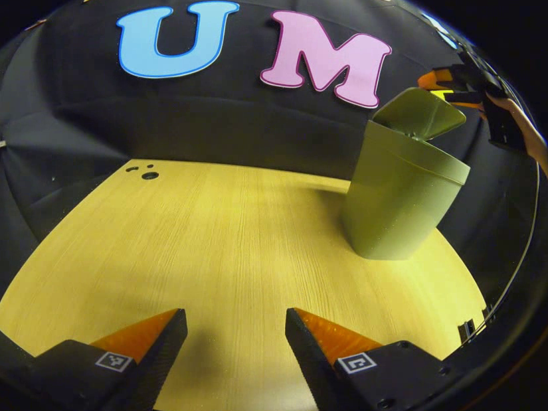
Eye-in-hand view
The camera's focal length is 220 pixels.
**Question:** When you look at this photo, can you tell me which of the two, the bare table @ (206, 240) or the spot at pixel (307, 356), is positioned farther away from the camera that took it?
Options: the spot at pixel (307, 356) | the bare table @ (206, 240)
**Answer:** the bare table @ (206, 240)

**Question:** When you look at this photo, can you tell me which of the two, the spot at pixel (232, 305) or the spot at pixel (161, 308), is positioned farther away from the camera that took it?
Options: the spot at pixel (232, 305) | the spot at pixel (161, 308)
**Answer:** the spot at pixel (232, 305)

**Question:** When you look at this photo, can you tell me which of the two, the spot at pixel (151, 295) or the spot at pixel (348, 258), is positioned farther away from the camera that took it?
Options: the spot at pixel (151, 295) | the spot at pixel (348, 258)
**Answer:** the spot at pixel (348, 258)

